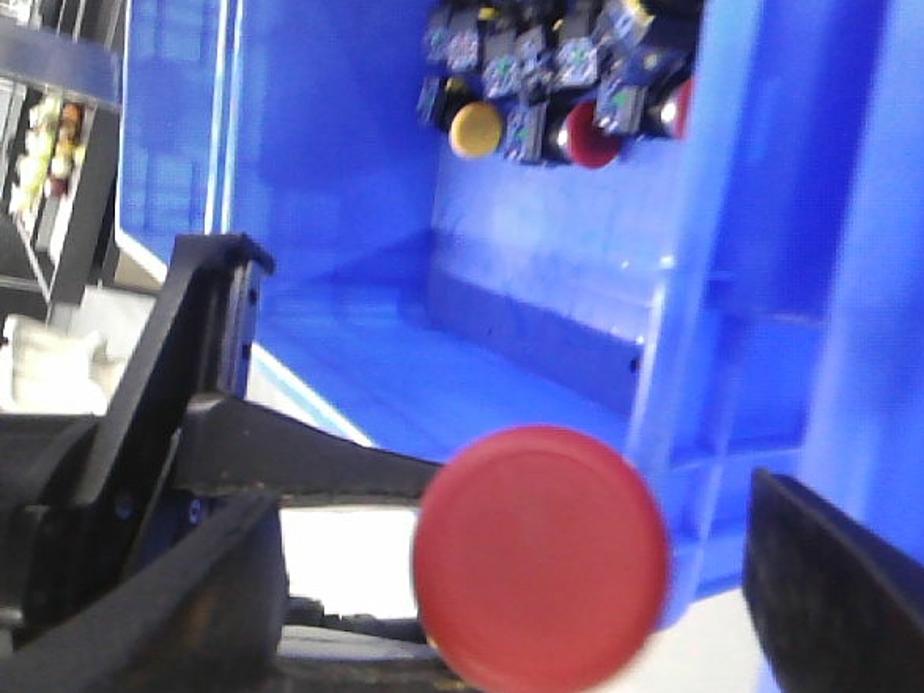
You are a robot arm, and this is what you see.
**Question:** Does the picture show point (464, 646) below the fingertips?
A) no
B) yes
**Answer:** B) yes

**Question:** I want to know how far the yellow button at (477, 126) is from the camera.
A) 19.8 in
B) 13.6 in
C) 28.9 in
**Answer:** A) 19.8 in

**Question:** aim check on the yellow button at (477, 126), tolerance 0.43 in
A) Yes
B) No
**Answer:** B) No

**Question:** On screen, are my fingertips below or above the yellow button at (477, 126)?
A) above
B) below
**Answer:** B) below

